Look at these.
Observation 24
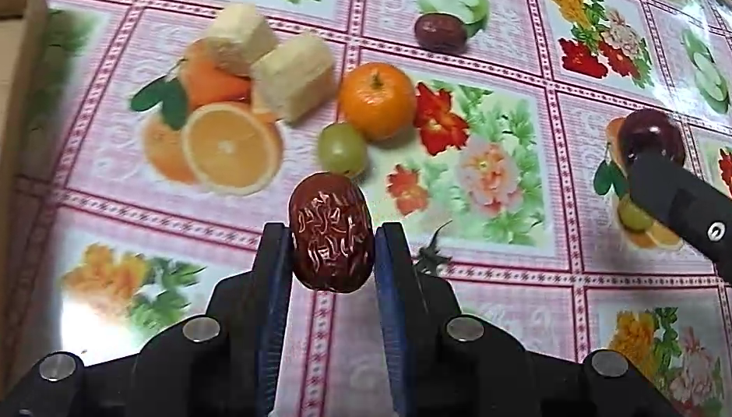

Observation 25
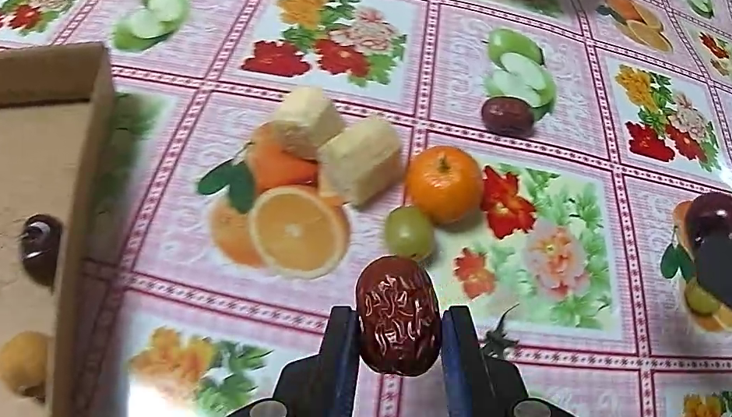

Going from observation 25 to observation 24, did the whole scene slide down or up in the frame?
up
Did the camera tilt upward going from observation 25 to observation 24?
no
